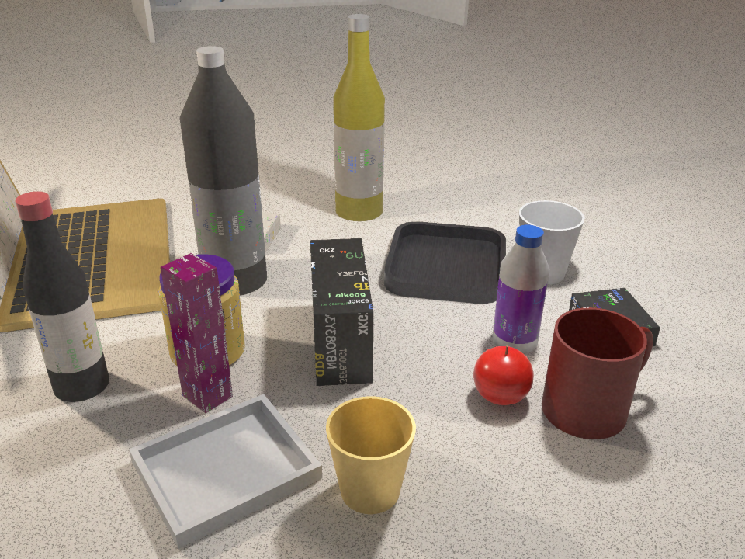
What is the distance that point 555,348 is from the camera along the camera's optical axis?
29.57 inches

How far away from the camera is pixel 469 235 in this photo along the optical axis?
110.7 cm

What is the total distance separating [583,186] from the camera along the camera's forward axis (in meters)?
1.27

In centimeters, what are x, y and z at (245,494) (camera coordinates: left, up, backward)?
(11.9, -20.2, -69.8)

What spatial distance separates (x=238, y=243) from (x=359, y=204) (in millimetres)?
261

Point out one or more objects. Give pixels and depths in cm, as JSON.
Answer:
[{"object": "bottle", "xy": [60, 306], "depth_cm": 74.4}]

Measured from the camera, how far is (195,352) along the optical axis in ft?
2.46

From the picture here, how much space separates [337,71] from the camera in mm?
1807

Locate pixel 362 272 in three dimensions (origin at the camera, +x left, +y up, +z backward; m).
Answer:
(0.011, 0.008, -0.851)

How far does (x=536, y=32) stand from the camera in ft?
6.98

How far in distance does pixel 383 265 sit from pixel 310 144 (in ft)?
1.51

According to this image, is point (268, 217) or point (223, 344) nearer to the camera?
point (223, 344)

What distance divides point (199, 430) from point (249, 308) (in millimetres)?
234

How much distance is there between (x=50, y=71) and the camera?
179.6 cm

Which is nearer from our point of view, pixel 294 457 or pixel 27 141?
pixel 294 457

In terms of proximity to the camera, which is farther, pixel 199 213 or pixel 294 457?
pixel 199 213

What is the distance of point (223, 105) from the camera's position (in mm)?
859

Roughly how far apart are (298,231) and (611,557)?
0.66 metres
